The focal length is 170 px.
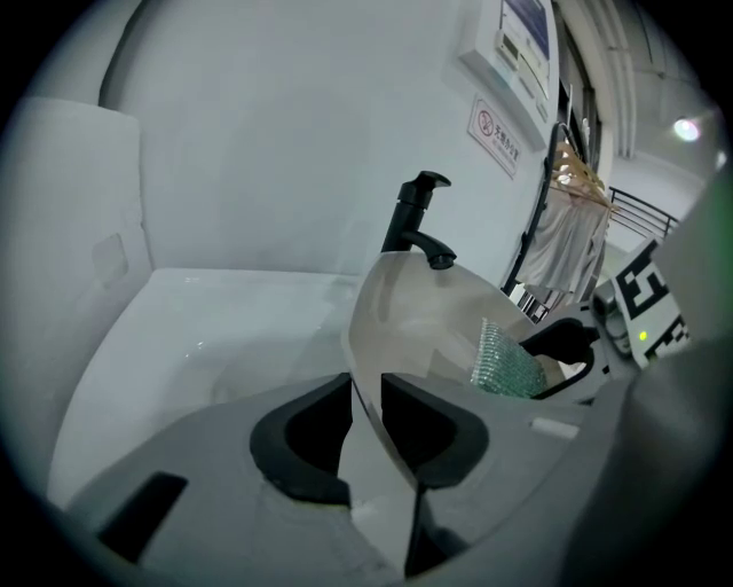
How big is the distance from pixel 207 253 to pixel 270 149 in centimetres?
18.8

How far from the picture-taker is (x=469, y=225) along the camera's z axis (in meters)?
0.387

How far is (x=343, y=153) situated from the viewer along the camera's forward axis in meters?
0.229

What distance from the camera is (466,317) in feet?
0.801

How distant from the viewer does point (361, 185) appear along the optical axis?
0.264 metres

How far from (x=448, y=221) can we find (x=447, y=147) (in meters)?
0.162

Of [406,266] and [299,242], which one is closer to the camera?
[406,266]

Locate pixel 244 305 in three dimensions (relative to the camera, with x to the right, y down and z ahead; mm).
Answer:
(-155, 20, 193)

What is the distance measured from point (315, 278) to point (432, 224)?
0.267 m

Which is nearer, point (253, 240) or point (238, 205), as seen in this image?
point (238, 205)

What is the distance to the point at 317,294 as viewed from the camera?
10.20 inches

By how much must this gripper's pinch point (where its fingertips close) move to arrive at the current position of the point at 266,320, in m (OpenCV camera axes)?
(-0.130, -0.016, 0.081)

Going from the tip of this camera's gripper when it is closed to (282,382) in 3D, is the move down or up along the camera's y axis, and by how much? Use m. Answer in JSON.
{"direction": "down", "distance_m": 0.038}

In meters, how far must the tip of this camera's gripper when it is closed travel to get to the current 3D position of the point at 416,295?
0.139

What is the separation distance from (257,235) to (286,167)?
11.3cm

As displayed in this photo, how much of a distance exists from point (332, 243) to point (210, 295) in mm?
204

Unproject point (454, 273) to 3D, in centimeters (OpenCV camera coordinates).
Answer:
(12.7, -2.4, 23.6)

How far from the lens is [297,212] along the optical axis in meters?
0.250

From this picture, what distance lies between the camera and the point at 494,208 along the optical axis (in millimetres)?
392

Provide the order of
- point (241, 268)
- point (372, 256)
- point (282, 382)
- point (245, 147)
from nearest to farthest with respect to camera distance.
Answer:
point (282, 382)
point (245, 147)
point (241, 268)
point (372, 256)

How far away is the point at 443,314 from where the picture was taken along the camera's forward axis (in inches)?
9.58

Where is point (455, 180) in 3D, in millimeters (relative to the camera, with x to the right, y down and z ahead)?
(194, -240, 318)

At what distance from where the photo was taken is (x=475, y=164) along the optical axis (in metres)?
0.314

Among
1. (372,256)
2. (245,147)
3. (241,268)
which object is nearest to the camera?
(245,147)

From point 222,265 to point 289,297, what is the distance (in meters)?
0.138

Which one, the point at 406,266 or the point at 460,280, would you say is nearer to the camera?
the point at 406,266

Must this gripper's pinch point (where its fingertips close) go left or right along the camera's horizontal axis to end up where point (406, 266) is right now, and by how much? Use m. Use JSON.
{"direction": "right", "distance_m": 0.040}
